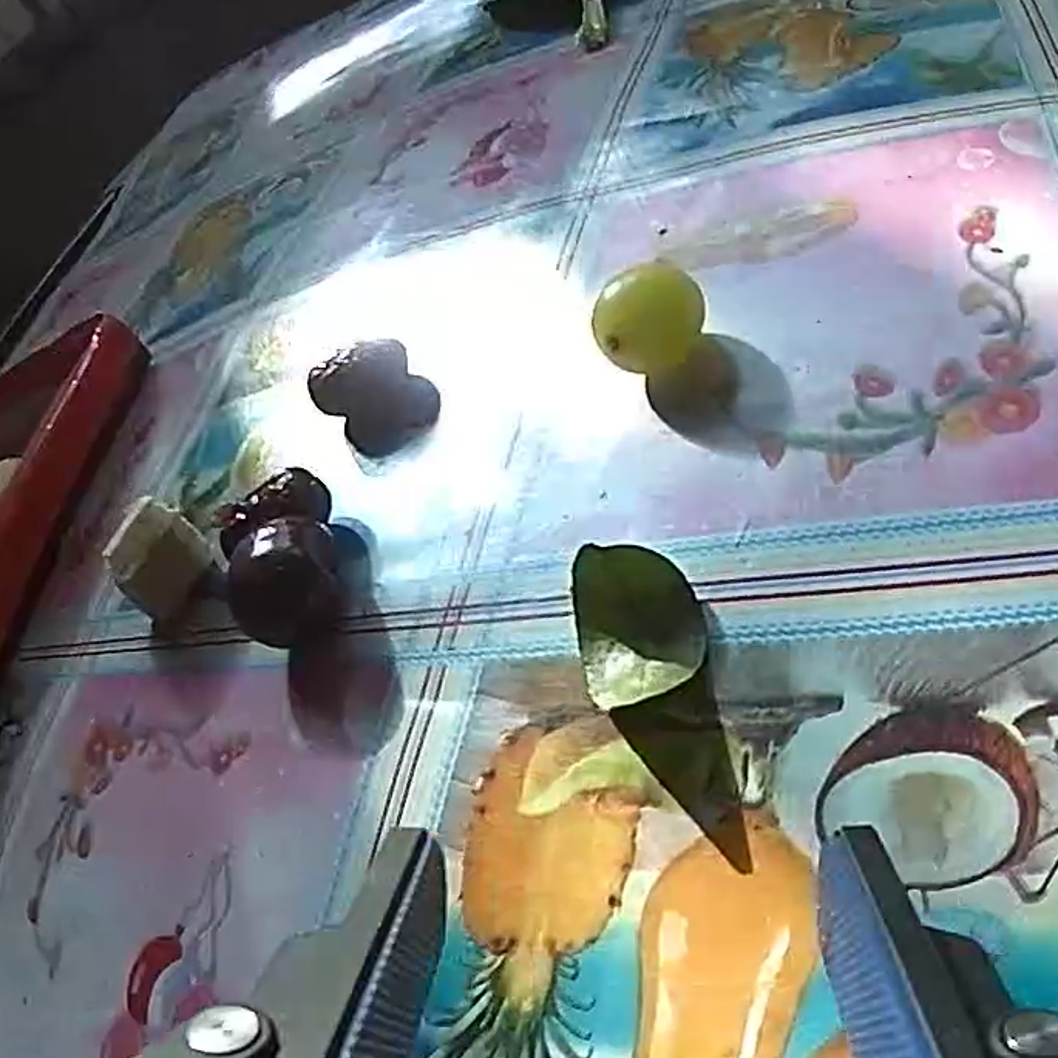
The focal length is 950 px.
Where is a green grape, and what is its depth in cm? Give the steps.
Position in the image: (649, 318)
Edges: (595, 305), (700, 331)
Size in the image = sqrt((700 - 595)^2 + (331 - 305)^2) = 108 px
Actual size ≈ 2.3 cm
Distance from the camera = focal length * actual size / size in the image = 950 * 2.3 / 108 = 20.2 cm
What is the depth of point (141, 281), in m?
0.433
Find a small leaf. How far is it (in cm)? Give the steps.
Position in the image: (640, 618)
Edges: (628, 545), (653, 697)
Size in the image = sqrt((653 - 628)^2 + (697 - 545)^2) = 154 px
Actual size ≈ 2.8 cm
Distance from the camera = focal length * actual size / size in the image = 950 * 2.8 / 154 = 17.3 cm
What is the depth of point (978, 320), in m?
0.180
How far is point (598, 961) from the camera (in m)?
0.141
